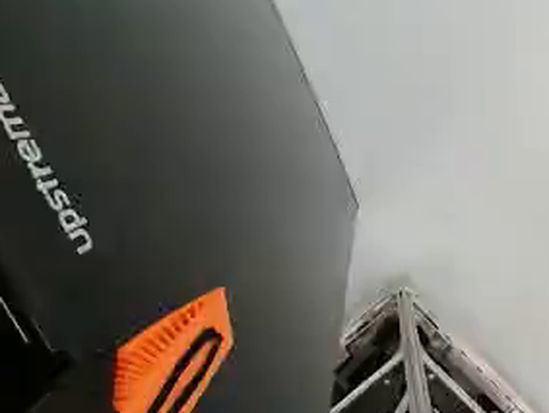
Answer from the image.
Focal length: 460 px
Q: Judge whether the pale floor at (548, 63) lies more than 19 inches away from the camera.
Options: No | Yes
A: Yes
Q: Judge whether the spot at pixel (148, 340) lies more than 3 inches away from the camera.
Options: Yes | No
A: Yes
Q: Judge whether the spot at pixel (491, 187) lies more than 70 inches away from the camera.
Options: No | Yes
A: No
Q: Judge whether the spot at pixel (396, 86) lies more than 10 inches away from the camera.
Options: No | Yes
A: Yes
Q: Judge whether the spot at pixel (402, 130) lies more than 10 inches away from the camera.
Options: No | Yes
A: Yes
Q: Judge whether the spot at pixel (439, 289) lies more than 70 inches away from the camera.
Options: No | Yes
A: No
